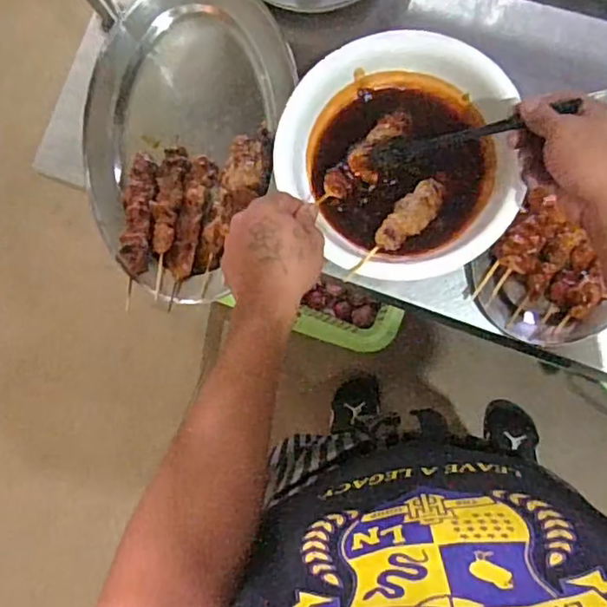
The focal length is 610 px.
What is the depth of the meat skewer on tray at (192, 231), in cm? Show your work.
Edges: (209, 160), (169, 311)
True span ≈ 17.9 cm
Span in pixels = √((209 - 169)² + (311 - 160)²) = 156 px
Distance = focal length · true span / span in pixels = 610 · 17.9 / 156 = 70.0 cm
